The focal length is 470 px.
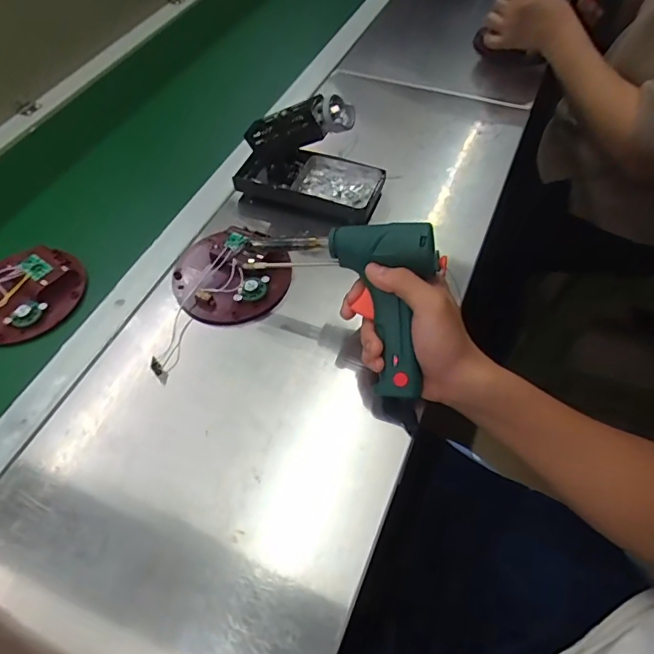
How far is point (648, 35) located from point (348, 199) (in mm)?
396

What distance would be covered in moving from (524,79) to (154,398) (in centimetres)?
62.8

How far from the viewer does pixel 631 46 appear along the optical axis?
0.56 meters

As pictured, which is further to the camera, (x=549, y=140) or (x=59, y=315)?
(x=549, y=140)

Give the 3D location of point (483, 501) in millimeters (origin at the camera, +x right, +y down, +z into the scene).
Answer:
(172, 192, 519)

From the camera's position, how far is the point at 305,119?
1.589ft

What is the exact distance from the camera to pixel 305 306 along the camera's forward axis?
0.53 m

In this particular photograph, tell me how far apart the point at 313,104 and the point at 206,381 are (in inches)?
11.54

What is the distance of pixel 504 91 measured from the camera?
64.1cm

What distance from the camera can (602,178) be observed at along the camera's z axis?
2.200 ft

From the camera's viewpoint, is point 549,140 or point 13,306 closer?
point 13,306

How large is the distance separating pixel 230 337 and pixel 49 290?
198 millimetres

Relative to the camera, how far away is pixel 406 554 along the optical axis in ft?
1.65

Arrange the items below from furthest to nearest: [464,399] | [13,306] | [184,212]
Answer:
[184,212], [13,306], [464,399]

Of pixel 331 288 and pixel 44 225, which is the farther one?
pixel 44 225

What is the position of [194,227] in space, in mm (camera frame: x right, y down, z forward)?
(-154, -116, 551)

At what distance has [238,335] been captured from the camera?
0.46 m

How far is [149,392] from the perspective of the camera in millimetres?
438

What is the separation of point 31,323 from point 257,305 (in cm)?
22.7

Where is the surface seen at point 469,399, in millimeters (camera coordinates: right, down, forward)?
(116, 59, 385)

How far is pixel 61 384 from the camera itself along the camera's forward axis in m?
0.43

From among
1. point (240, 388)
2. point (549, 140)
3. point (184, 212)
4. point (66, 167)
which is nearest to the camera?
point (240, 388)

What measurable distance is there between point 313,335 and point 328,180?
0.619 ft
